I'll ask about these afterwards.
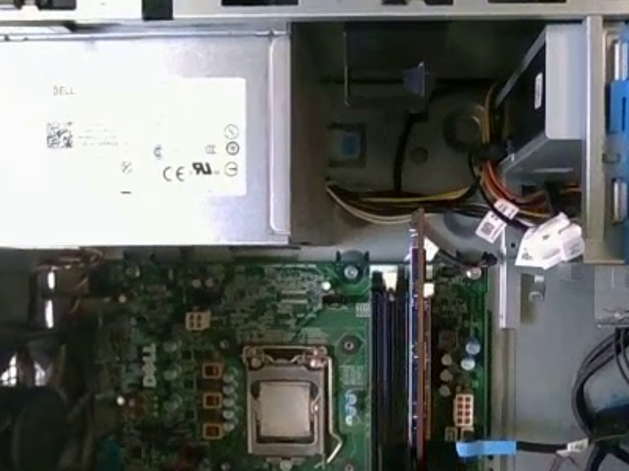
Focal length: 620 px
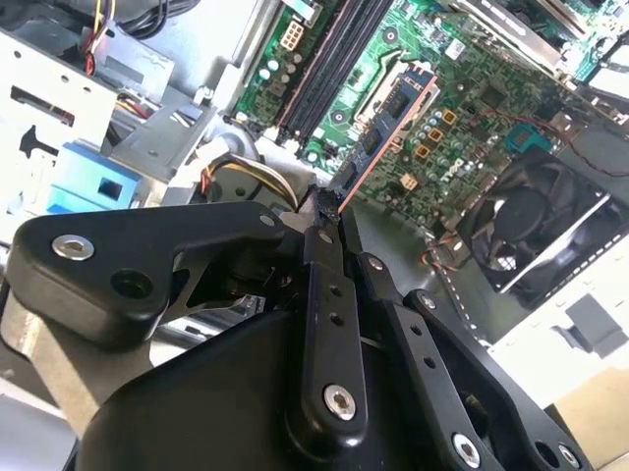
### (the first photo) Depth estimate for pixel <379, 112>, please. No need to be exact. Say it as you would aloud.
Thirty-eight centimetres.

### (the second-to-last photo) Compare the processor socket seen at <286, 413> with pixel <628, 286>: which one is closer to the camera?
Pixel <628, 286>.

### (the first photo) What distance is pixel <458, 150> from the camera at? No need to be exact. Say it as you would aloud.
Thirty-seven centimetres.

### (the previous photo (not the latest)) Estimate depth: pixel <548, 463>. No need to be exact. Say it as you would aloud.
Thirty-seven centimetres.

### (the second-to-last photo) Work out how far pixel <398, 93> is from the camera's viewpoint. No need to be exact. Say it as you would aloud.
Twenty-three centimetres.

